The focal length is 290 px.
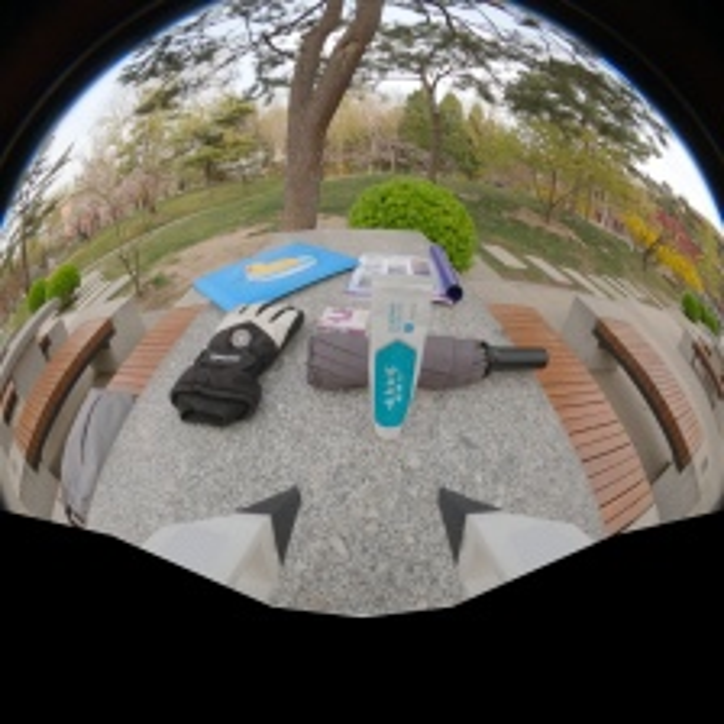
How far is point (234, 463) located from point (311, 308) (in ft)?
1.057

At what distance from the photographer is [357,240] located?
2.940 feet

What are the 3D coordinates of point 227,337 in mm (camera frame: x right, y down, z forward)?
(-185, -36, 359)

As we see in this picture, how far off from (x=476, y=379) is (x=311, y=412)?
0.679ft

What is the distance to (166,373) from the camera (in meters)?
0.356

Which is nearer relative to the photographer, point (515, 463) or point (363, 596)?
point (363, 596)

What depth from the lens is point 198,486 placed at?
224 millimetres

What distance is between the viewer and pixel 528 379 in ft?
1.148

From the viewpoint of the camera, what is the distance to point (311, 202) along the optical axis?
246.3 centimetres

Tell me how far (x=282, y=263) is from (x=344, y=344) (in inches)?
15.91

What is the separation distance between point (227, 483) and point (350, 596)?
154 millimetres

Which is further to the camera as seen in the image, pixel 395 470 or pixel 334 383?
pixel 334 383

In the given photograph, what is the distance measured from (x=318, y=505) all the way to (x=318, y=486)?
0.066 ft

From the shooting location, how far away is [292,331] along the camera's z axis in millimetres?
408

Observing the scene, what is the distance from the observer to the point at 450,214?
5.228 feet

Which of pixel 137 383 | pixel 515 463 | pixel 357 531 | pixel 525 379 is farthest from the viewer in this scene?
pixel 137 383

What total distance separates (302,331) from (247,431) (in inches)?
7.96

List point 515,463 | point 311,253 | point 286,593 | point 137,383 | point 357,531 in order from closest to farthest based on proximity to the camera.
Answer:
point 286,593, point 357,531, point 515,463, point 311,253, point 137,383

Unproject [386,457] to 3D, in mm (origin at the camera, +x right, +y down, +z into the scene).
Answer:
(23, 91, 264)

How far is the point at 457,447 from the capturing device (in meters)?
0.271

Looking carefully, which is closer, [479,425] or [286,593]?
[286,593]

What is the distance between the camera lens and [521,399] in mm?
322

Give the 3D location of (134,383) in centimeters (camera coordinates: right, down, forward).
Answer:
(-86.7, 7.2, 80.9)
